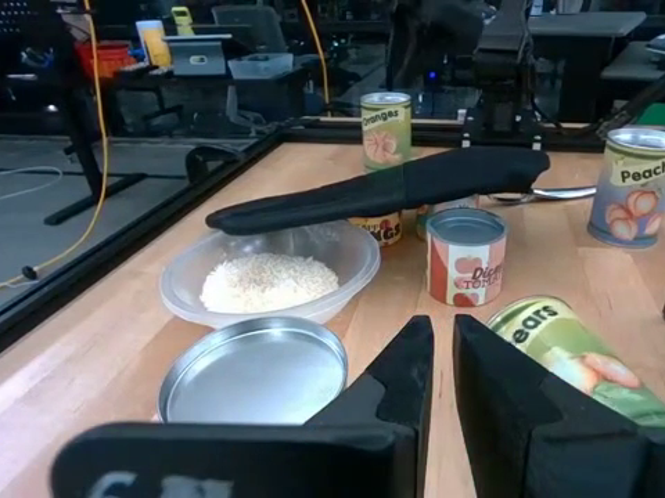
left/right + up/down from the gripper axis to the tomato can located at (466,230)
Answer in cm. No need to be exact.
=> To center the tomato can located at (466,230) on the tool axis, the gripper moves 4 centimetres to the right and 5 centimetres down.
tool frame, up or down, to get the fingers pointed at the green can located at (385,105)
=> In the tool frame, pointing straight at the green can located at (385,105) requires the gripper to move up.
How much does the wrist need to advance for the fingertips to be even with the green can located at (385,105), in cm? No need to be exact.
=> Approx. 42 centimetres.
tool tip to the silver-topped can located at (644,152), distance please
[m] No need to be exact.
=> That's about 0.36 metres.
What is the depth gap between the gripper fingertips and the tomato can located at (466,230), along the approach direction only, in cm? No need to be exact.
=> Estimated 23 centimetres.
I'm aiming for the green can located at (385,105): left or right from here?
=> That's left.
